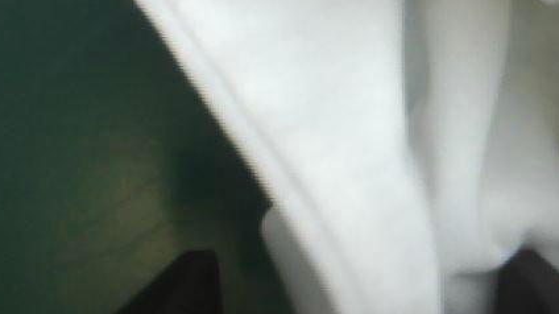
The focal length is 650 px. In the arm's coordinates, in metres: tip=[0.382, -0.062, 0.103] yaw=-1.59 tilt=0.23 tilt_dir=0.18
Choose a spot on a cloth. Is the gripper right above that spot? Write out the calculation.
Cloth: pixel (470, 52)
Spot straight below the gripper: (367, 267)
Offset right in the picture ≈ 0.021 m
Offset up in the picture ≈ 0.043 m
Picture right, in the arm's axes = (cos(yaw), sin(yaw)) = (cos(-1.59), sin(-1.59)) = (-0.019, -1.000)
Picture up, in the arm's axes = (-sin(yaw), cos(yaw)) = (1.000, -0.019)
Move = offset right × picture right + offset up × picture up = 0.021 × (-0.019, -1.000) + 0.043 × (1.000, -0.019) = (0.043, -0.022) m
Goal = tip + move = (0.382, -0.062) + (0.043, -0.022) = (0.425, -0.084) m
Distance to move = √(0.043² + (-0.022)²) = 0.048 m
Lined up (within 0.02 m)? 0.048 ≥ 0.02, so no
